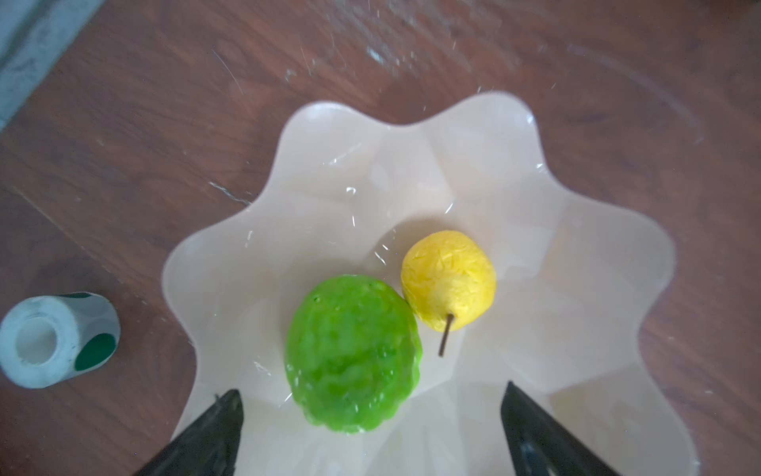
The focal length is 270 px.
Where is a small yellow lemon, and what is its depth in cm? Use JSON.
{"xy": [449, 280], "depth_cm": 13.6}
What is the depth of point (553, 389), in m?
0.157
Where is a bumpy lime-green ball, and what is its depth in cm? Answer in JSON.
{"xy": [354, 354], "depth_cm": 12.1}
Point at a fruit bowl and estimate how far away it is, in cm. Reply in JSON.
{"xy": [597, 230], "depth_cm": 13.6}
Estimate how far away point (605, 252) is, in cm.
13.6
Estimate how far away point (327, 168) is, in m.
0.146
